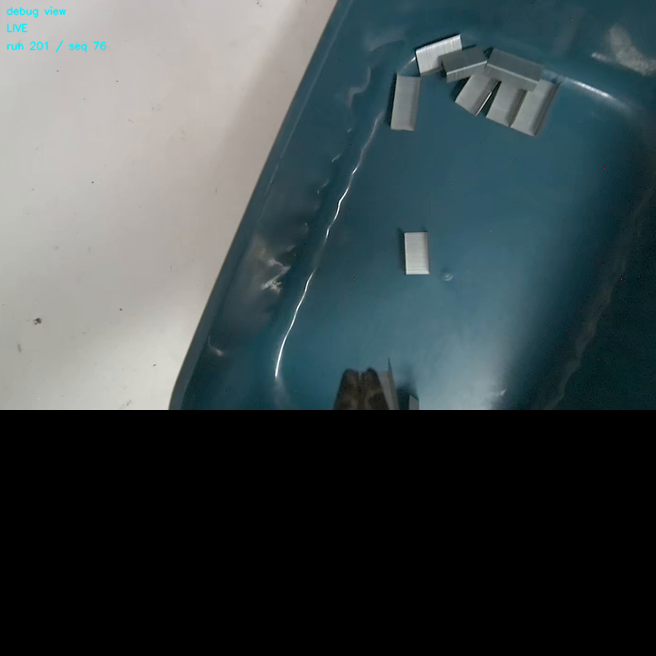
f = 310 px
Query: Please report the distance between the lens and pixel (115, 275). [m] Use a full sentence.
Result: By my estimate, pixel (115, 275) is 0.222 m from the camera.
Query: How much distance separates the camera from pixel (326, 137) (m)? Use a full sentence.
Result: The range from the camera to pixel (326, 137) is 0.139 m.
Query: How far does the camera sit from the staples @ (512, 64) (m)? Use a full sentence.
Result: The camera is separated from the staples @ (512, 64) by 0.147 m.
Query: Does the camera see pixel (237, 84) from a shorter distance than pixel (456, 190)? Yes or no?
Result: no
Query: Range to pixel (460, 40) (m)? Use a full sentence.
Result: Along the camera's viewing axis, pixel (460, 40) is 0.155 m out.
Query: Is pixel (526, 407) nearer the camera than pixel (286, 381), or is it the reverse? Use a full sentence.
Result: From the camera's viewpoint, the closer of pixel (526, 407) and pixel (286, 381) is pixel (526, 407).
